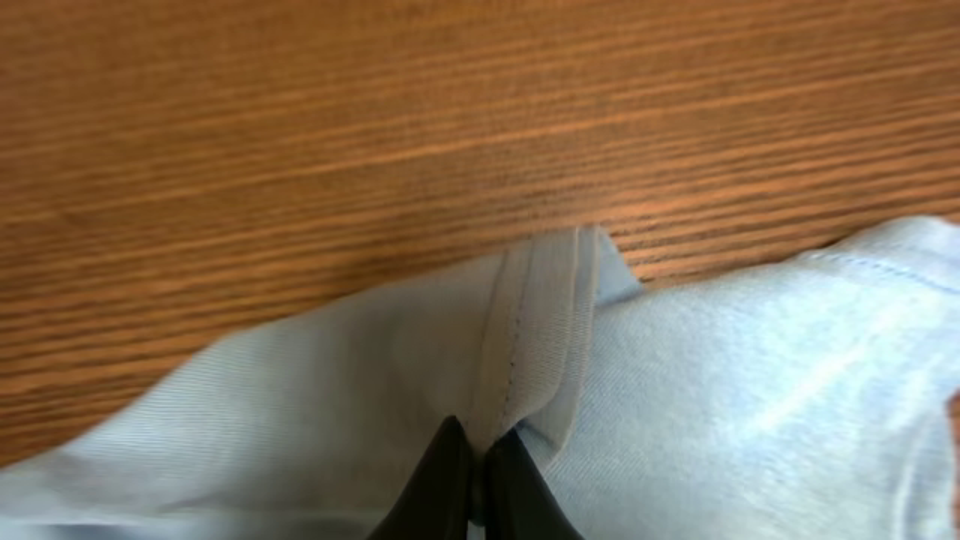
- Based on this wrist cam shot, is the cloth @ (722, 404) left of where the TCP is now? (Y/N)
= N.
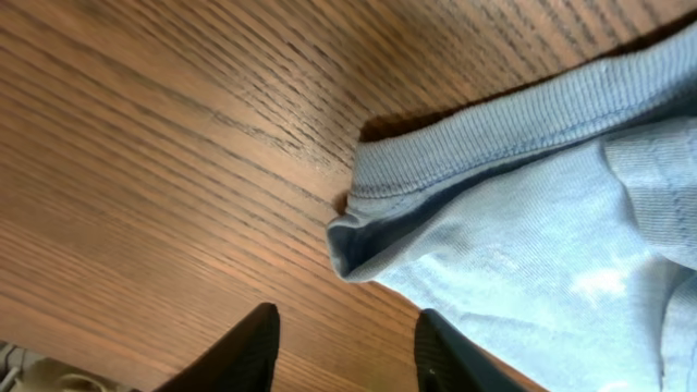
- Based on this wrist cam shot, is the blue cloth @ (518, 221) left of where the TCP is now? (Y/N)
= N.
